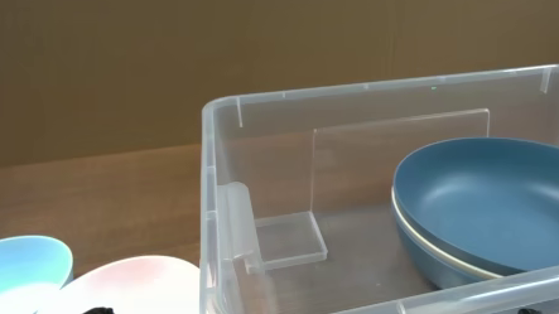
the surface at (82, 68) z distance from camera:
559 mm
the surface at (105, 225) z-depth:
454 mm
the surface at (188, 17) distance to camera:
547 mm
